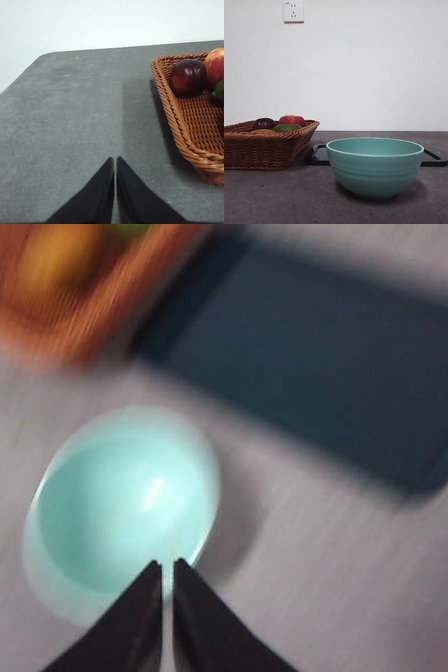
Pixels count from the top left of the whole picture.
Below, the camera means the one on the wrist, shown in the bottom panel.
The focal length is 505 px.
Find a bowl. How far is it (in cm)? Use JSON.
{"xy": [123, 508], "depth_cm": 37.2}
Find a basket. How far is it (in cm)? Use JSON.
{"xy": [66, 311], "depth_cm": 46.8}
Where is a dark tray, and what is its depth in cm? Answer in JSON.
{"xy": [336, 357], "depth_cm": 39.1}
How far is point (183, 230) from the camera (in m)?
0.450
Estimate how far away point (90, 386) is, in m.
0.435
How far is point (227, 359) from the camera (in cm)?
41.2
